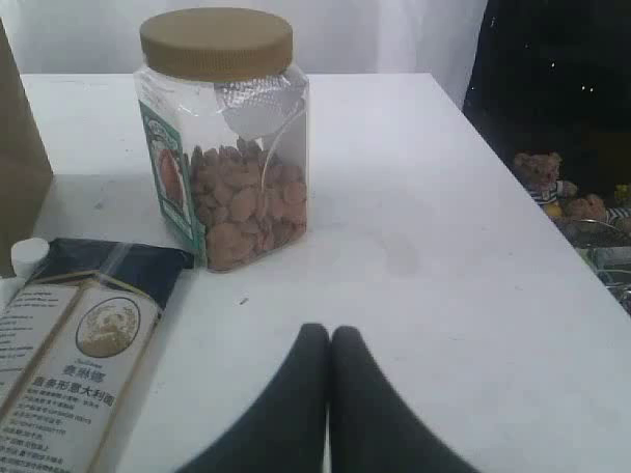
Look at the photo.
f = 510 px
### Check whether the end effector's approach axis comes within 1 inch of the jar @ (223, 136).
no

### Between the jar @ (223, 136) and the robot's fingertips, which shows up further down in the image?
the robot's fingertips

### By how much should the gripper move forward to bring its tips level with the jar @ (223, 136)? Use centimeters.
21 centimeters

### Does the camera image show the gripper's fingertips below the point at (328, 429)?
no

